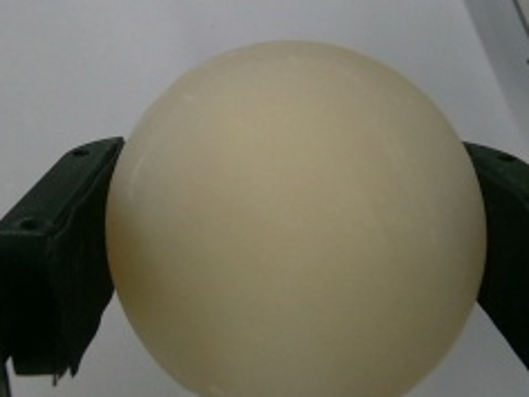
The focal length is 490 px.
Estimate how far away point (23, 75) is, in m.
0.18
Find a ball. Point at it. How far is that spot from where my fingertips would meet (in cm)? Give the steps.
Where the fingertips would meet: pixel (275, 160), depth: about 11.2 cm
Ball: pixel (294, 214), depth: about 7.1 cm
Forward = object depth - fingertip depth = 7.1 - 11.2 = -4.1 cm
Right of the fingertips: about 0.0 cm
Down from the fingertips: about 0.5 cm
Total distance = sqrt(forward^2 + right^2 + down^2) = sqrt((-4.1)^2 + 0.0^2 + 0.5^2) = 4.1 cm
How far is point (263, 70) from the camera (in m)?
0.07
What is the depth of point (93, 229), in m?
0.08
